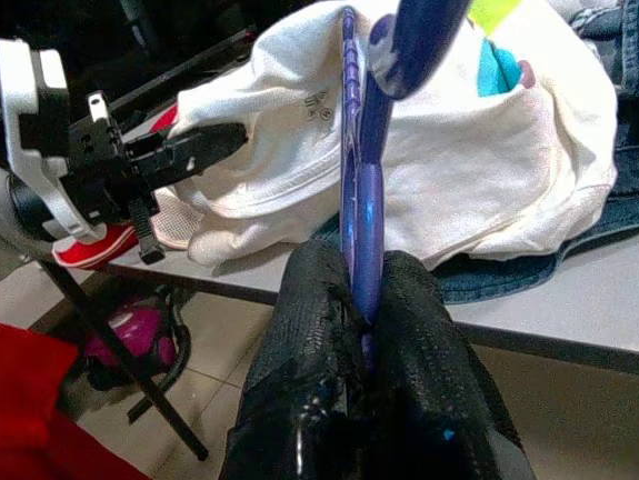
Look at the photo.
### In this image, which is closer: the point at [262, 353] or the point at [113, 337]?
a: the point at [262, 353] b: the point at [113, 337]
a

### From the point at [262, 353], how far is the point at [549, 161]?
a: 0.442 metres b: 0.204 metres
b

### Between the point at [113, 337] and the point at [519, 203], what's the distance?
a: 0.476 metres b: 0.846 metres
b

### For this image, determine the depth of the point at [312, 57].
a: 0.086 metres b: 0.053 metres c: 0.141 metres d: 0.231 metres
d

### The point at [310, 336] further away than the point at [549, 161]?
a: No b: Yes
a

### I want to know how far the point at [530, 193] is from the camera.
a: 0.129 metres b: 0.381 metres c: 0.075 metres d: 0.222 metres
d

### What depth would a depth sensor at the camera report for the point at [519, 203]?
a: 0.224 metres b: 0.768 metres c: 0.338 metres d: 0.510 metres
a

